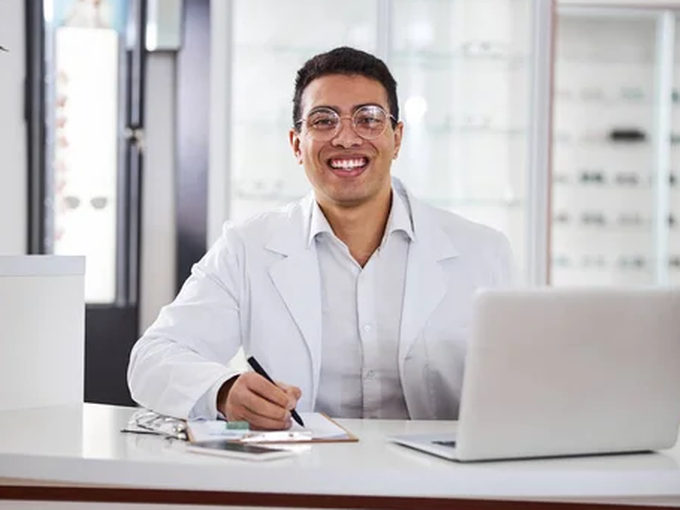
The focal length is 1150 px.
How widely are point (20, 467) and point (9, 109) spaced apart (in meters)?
3.24

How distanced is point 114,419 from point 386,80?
98 centimetres

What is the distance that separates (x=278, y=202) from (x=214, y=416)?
9.55ft

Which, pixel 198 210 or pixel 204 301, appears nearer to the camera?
pixel 204 301

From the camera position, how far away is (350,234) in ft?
8.37

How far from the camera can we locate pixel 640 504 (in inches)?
63.4

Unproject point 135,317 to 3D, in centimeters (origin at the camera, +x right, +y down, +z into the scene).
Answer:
(-83, 25, 464)

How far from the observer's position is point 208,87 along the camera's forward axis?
4.60 meters

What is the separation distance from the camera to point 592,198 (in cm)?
661

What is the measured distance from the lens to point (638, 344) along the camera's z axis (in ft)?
5.29

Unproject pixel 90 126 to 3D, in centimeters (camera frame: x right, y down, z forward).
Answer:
(-99, -51, 458)

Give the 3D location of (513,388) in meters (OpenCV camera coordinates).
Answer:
(0.24, 0.18, 1.56)

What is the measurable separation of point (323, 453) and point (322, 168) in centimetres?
94

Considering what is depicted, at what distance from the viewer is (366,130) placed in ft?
8.13

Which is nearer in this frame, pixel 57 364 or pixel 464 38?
pixel 57 364

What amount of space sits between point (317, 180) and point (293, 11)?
252 cm

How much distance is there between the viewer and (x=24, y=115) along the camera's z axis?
458 cm

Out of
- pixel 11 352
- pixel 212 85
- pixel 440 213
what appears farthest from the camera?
pixel 212 85

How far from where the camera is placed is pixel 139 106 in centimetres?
459

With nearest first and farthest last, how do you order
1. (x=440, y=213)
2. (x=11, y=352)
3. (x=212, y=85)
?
(x=11, y=352) < (x=440, y=213) < (x=212, y=85)

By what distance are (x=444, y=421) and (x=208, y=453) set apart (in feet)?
2.44

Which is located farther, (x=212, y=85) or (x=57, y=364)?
(x=212, y=85)

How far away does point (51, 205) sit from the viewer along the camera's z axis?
457cm
